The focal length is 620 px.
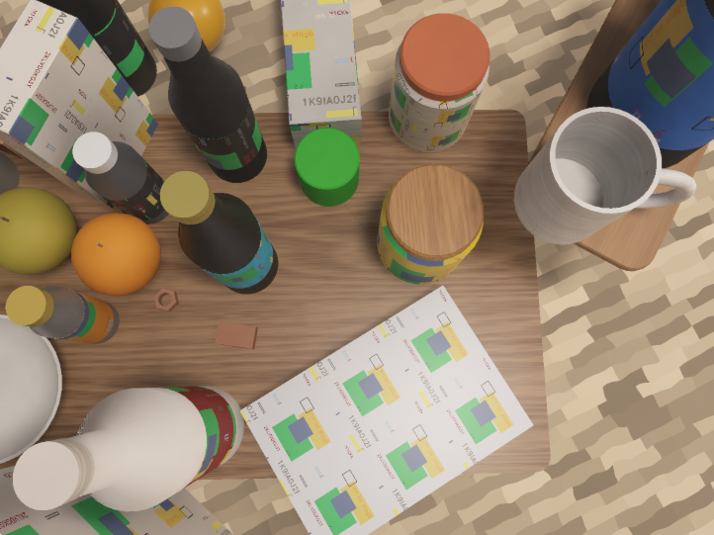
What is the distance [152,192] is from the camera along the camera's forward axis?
56.0 centimetres

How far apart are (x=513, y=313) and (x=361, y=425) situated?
7.17 inches

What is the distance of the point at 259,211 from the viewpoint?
61.8 centimetres

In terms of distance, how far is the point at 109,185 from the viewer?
0.510 metres

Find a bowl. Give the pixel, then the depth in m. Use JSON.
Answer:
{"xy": [7, 389], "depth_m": 0.582}

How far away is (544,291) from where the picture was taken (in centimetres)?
60.5

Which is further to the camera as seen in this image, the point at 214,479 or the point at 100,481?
the point at 214,479

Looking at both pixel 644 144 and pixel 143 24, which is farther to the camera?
pixel 143 24

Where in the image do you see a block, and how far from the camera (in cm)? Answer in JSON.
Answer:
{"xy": [236, 335], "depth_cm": 58.3}

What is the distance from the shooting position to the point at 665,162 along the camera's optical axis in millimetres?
440

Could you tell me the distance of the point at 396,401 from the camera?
0.562 meters

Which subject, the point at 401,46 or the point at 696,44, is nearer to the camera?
the point at 696,44

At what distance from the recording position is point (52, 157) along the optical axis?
1.607 feet

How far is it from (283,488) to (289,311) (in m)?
0.161

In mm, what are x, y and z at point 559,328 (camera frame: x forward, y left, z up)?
(599, -196, -59)

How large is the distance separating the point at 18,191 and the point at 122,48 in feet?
0.520

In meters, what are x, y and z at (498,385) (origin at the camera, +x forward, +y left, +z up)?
(0.565, -0.129, -0.107)

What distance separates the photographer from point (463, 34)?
1.686 feet

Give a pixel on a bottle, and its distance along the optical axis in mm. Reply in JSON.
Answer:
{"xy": [220, 233], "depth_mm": 433}

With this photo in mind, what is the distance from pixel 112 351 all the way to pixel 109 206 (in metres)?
0.142
